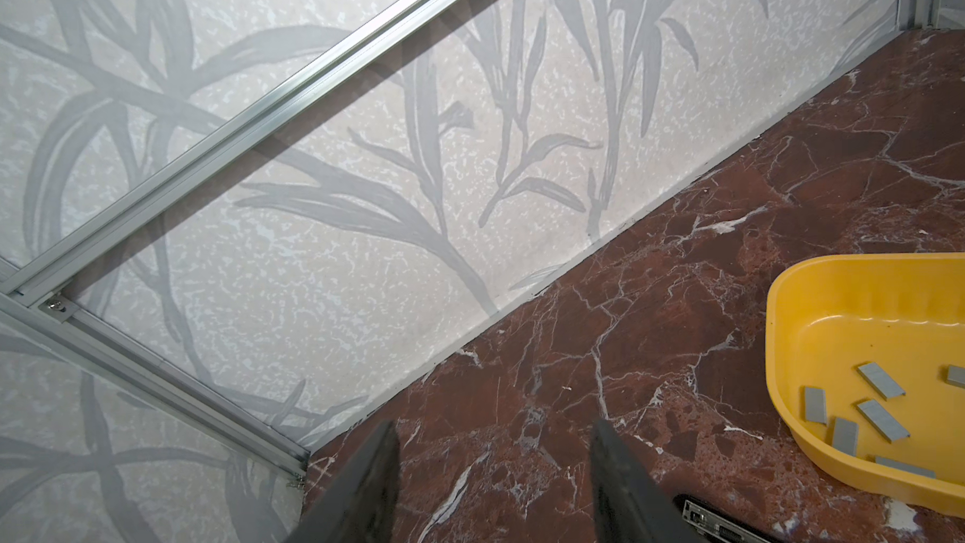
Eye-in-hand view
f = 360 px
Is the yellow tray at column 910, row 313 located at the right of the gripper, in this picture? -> Yes.
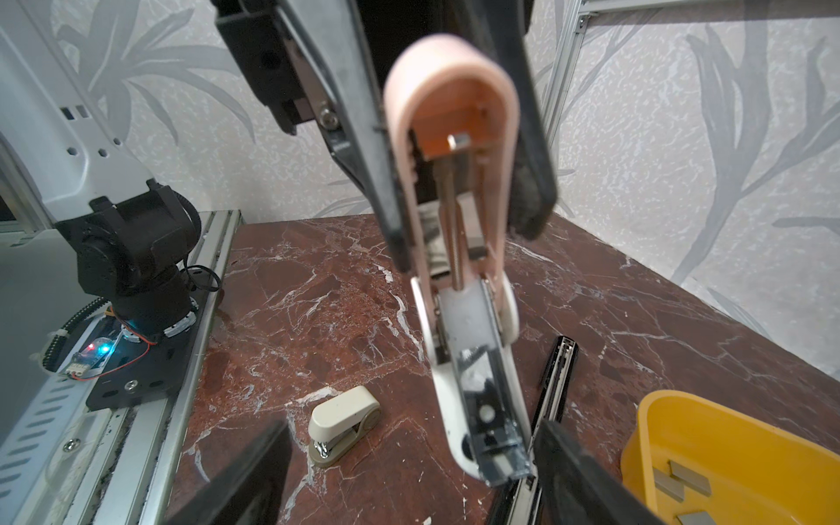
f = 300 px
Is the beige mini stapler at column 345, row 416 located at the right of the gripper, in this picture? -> No.
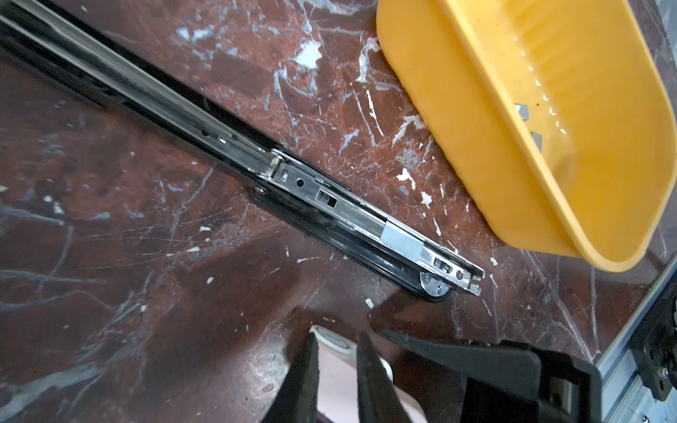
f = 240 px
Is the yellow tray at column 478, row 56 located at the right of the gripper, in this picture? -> Yes.
